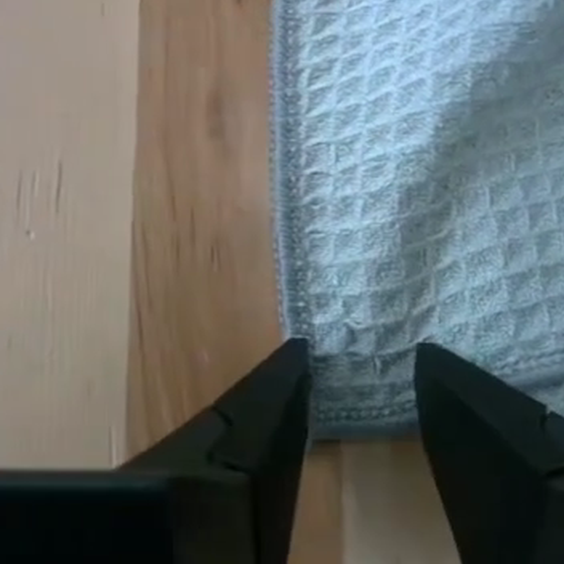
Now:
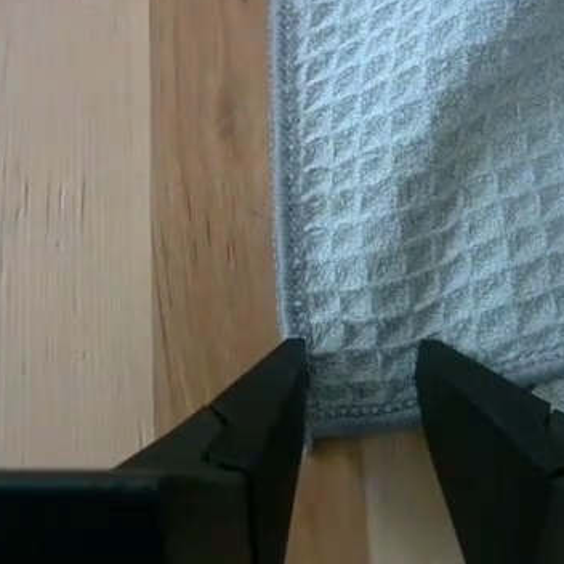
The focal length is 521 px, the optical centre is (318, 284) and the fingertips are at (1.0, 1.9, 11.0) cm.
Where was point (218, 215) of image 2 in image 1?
[204, 213]
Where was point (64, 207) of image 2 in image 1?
[37, 194]
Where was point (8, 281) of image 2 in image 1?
out of view
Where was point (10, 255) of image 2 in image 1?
out of view
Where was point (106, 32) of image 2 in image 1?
[93, 23]
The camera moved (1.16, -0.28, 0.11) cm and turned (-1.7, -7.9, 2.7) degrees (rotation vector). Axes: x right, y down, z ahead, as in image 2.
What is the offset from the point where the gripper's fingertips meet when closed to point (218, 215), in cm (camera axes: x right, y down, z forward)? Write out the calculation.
In image 1: (204, 213)
Lens distortion: small
Corrected for the turn = (204, 213) rotated by (1.7, 7.9, -2.7) degrees = (274, 202)
Disparity in x = 274 − 218 = 56 px
Pixels from centre = 274 − 318 = -44 px
Depth = (focal length × move right − pixels from centre × move ahead) ÷ disparity = (521 × 1.16 − (-44) × 0.11) ÷ 56 = (604.36 − (-4.84)) ÷ 56 = 609.2 ÷ 56 = 10.9 cm
Right of the camera = (x − centre x) × depth ÷ focal length = (218 − 318) × 10.9 ÷ 521 = -2.1 cm
Down from the camera = (y − centre y) × depth ÷ focal length = (215 − 284) × 10.9 ÷ 521 = -1.4 cm
Offset = (right, down, depth) − fingertips = (-2.1, -1.4, 10.9) − (1.0, 1.9, 11.0) = (-3.1, -3.3, -0.1) cm
Would closing now pinch that exact spot? no
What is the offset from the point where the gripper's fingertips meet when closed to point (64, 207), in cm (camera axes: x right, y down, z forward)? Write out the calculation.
In image 1: (37, 194)
Lens distortion: small
Corrected for the turn = (37, 194) rotated by (1.7, 7.9, -2.7) degrees = (119, 195)
Disparity in x = 119 − 64 = 55 px
Pixels from centre = 119 − 318 = -199 px
Depth = (focal length × move right − pixels from centre × move ahead) ÷ disparity = (521 × 1.16 − (-199) × 0.11) ÷ 55 = (604.36 − (-21.89)) ÷ 55 = 626.25 ÷ 55 = 11.4 cm
Right of the camera = (x − centre x) × depth ÷ focal length = (64 − 318) × 11.4 ÷ 521 = -5.6 cm
Down from the camera = (y − centre y) × depth ÷ focal length = (207 − 284) × 11.4 ÷ 521 = -1.7 cm
Offset = (right, down, depth) − fingertips = (-5.6, -1.7, 11.4) − (1.0, 1.9, 11.0) = (-6.6, -3.6, 0.4) cm
Would closing now pinch that exact spot? no
